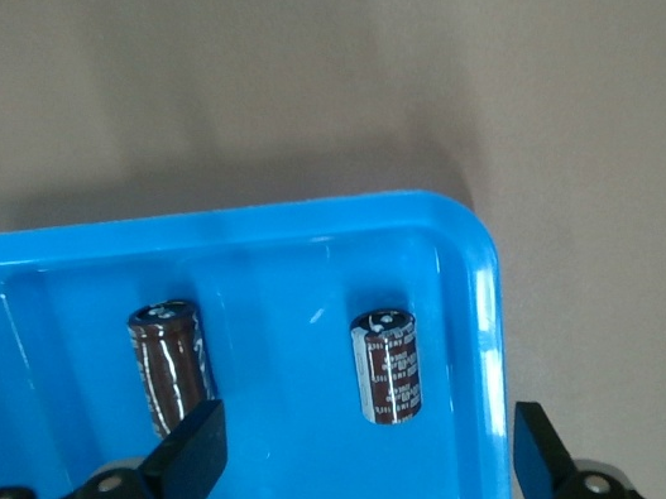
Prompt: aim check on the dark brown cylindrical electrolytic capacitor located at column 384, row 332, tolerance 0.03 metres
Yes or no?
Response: yes

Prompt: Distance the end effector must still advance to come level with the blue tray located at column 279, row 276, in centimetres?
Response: around 7.6 centimetres

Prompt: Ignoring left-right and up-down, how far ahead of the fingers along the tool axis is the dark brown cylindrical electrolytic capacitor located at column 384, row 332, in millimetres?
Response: around 50 millimetres

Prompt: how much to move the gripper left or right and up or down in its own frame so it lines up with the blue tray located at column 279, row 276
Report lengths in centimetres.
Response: left by 4.8 centimetres and up by 4.0 centimetres

